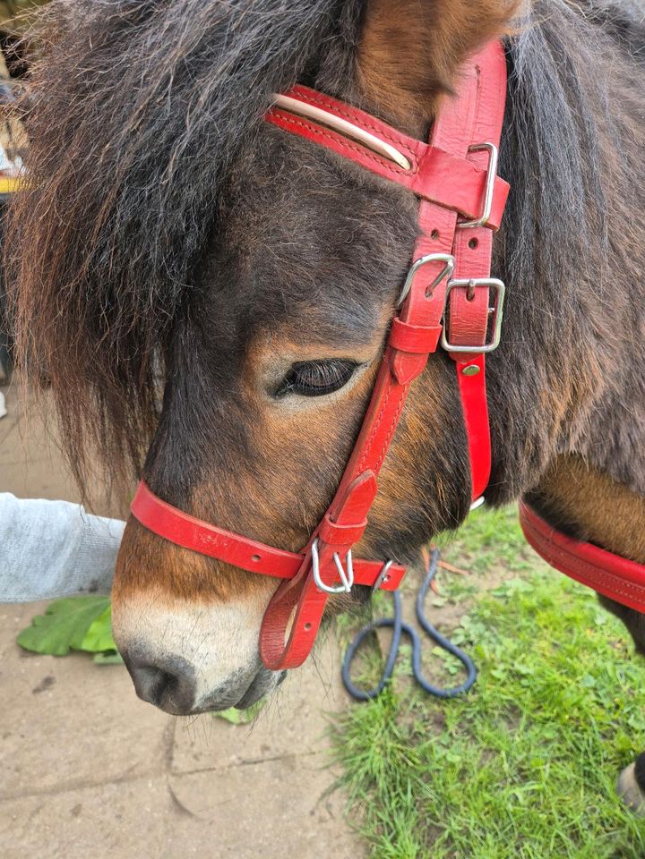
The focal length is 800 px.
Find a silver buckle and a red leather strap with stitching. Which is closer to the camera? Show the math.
Silver buckle: at (488, 187), depth ≈ 40.8 cm
Red leather strap with stitching: at (238, 545), depth ≈ 45.1 cm
Compare the depths: 40.8 < 45.1
Answer: silver buckle
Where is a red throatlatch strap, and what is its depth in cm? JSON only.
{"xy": [478, 267], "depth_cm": 42.0}
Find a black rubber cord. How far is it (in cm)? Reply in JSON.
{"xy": [416, 647], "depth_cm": 90.4}
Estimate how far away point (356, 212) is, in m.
0.407
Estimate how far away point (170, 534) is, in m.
0.456
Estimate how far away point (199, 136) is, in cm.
39.6
